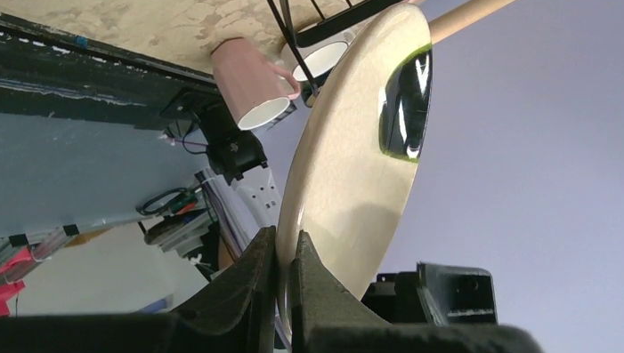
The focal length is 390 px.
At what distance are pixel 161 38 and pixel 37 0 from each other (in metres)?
0.144

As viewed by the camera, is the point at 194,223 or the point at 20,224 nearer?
the point at 20,224

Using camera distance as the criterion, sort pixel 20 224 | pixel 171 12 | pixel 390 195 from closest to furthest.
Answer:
pixel 390 195 → pixel 171 12 → pixel 20 224

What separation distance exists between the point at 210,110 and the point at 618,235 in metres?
0.788

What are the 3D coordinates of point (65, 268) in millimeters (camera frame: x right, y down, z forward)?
(-1676, 628, 2572)

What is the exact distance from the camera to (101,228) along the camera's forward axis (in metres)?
1.000

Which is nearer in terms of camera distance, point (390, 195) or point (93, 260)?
point (390, 195)

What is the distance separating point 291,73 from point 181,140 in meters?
0.275

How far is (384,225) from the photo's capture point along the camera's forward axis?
21.8cm

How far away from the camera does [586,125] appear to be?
73.4cm

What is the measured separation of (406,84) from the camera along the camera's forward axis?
183 millimetres

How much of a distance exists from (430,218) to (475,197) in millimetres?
103

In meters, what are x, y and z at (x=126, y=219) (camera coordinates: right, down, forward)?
(-0.501, 0.115, 1.027)

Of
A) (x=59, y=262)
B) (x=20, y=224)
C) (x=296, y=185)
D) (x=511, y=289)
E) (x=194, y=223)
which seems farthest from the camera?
(x=59, y=262)

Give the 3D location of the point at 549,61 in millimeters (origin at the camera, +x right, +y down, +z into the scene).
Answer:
(465, -225, 747)

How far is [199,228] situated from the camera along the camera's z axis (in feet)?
5.062

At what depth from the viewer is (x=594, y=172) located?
2.413ft

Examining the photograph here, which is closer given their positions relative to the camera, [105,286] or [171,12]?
[171,12]

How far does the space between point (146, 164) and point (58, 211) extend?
7.72 inches

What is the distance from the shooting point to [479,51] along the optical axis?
2.585ft

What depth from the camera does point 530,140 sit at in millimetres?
768

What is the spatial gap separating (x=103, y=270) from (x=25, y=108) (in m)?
2.667

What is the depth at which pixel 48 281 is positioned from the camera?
249.3 cm
